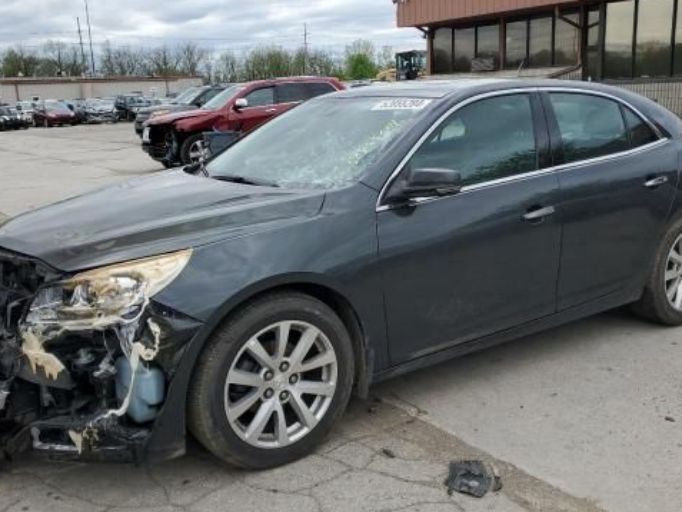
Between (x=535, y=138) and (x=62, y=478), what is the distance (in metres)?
2.87

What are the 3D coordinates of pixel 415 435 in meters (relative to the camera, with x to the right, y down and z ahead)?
(0.34, 0.83, 3.52)

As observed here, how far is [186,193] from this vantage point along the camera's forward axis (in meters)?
3.73

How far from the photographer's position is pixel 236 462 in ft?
10.2

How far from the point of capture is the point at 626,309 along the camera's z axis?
5.05 meters

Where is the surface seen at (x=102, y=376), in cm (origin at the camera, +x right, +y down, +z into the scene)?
(-89, 45, 283)

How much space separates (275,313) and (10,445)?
113 centimetres

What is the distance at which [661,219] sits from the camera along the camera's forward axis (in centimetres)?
459

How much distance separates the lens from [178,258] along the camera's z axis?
116 inches

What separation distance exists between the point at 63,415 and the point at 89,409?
10 cm

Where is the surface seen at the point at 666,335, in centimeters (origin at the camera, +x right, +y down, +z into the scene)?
(202, 49, 472)

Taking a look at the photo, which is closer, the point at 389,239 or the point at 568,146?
the point at 389,239

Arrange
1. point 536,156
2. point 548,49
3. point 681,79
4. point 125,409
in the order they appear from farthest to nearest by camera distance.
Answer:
1. point 548,49
2. point 681,79
3. point 536,156
4. point 125,409

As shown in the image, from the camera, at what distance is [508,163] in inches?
157

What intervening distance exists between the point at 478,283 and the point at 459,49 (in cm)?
2658

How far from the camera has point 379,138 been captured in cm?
381

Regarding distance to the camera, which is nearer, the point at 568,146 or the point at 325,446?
the point at 325,446

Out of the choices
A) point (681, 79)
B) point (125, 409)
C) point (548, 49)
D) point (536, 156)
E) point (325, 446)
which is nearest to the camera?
point (125, 409)

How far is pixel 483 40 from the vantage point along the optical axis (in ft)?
91.5

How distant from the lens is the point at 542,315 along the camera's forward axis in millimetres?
4110

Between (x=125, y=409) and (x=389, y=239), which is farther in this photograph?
(x=389, y=239)

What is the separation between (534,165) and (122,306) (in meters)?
2.30

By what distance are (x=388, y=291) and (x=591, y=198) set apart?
57.5 inches
